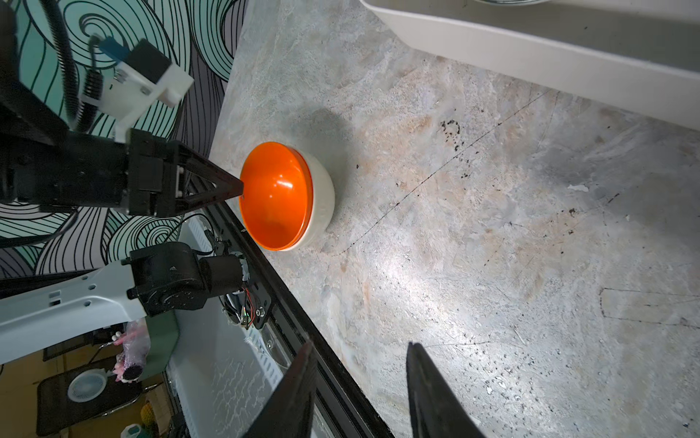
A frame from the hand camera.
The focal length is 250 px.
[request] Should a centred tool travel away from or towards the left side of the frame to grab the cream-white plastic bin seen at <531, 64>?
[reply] away from
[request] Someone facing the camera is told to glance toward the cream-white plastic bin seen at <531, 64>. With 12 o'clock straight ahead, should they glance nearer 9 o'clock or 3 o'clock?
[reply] 9 o'clock
